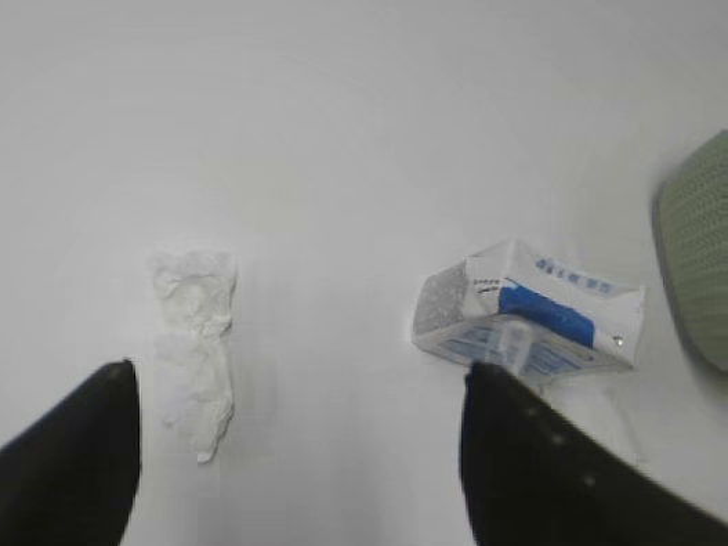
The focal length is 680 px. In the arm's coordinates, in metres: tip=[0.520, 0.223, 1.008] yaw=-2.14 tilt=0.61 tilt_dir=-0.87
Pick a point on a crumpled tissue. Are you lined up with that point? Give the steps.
Crumpled tissue: pixel (196, 353)
Going straight down, the gripper lands at: (203, 398)
Gap right in the picture ≈ -0.004 m
Gap up in the picture ≈ 0.023 m
Picture right, in the arm's axes = (cos(yaw), sin(yaw)) = (cos(-2.14), sin(-2.14)) = (-0.539, -0.842)
Picture up, in the arm's axes = (-sin(yaw), cos(yaw)) = (0.842, -0.539)
Move = gap right × picture right + gap up × picture up = -0.004 × (-0.539, -0.842) + 0.023 × (0.842, -0.539) = (0.022, -0.009) m
Target = tip + move = (0.520, 0.223) + (0.022, -0.009) = (0.542, 0.214) m
Distance to move = √(0.022² + (-0.009)²) = 0.024 m
Lined up (within 0.02 m)? 0.024 ≥ 0.02, so no
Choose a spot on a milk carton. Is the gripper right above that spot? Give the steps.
Milk carton: pixel (528, 318)
Going straight down, the gripper lands at: (203, 398)
Gap right in the picture ≈ 0.121 m
Gap up in the picture ≈ 0.034 m
Picture right, in the arm's axes = (cos(yaw), sin(yaw)) = (cos(-2.14), sin(-2.14)) = (-0.539, -0.842)
Picture up, in the arm's axes = (-sin(yaw), cos(yaw)) = (0.842, -0.539)
Move = gap right × picture right + gap up × picture up = 0.121 × (-0.539, -0.842) + 0.034 × (0.842, -0.539) = (-0.037, -0.120) m
Target = tip + move = (0.520, 0.223) + (-0.037, -0.120) = (0.483, 0.103) m
Distance to move = √((-0.037)² + (-0.120)²) = 0.126 m
Lined up (within 0.02 m)? 0.126 ≥ 0.02, so no
